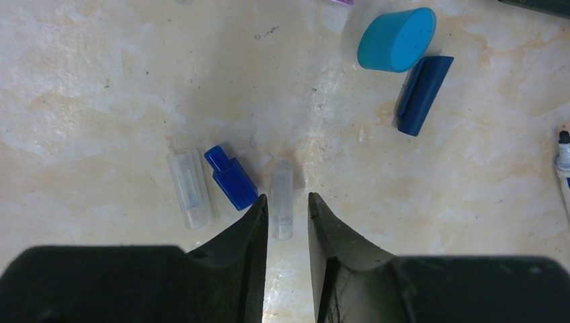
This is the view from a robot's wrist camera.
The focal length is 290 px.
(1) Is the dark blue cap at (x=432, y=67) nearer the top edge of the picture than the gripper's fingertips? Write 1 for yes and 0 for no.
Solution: 1
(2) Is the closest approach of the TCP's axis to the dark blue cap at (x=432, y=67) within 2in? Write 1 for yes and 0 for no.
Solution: 0
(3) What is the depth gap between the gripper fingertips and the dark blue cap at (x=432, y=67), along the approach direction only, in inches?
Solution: 1.7
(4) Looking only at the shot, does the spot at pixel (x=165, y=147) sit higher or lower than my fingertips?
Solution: higher
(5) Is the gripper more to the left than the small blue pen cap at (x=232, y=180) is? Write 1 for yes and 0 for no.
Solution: 0
